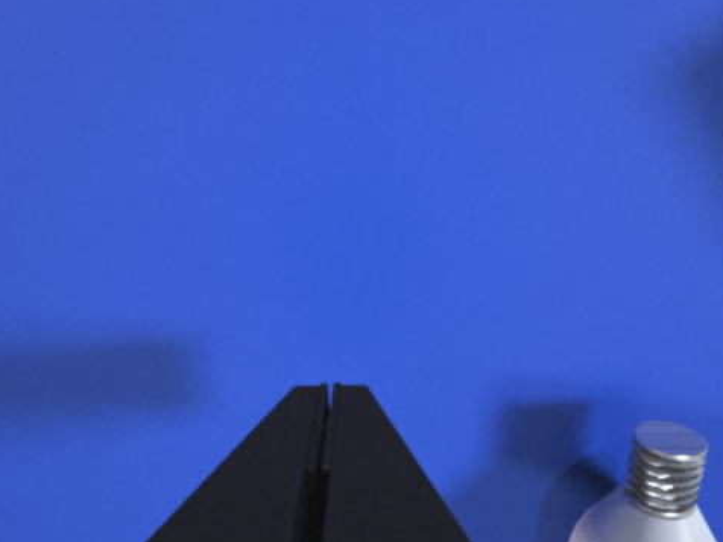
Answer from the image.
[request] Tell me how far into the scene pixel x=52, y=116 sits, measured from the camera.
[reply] 128mm
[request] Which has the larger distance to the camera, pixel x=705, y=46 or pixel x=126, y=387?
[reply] Pixel x=126, y=387
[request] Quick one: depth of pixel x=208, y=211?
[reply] 134mm
